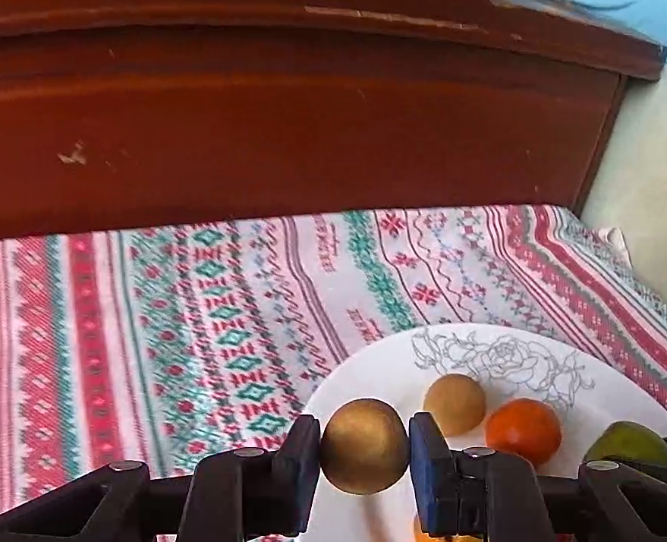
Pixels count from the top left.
### camera distance: the spot at x=244, y=319 less than the spot at x=120, y=382? Return a boolean.
false

### The spot at x=104, y=492 — depth? Report lengths in inches. Digits only.
3.5

### Where along the depth axis is the spot at x=528, y=373, counting from the camera? Report lengths in inches. Digits only.
10.9

### How far away from the viewer does the spot at x=662, y=291 sit? Report lengths in inches. Digits only.
15.2

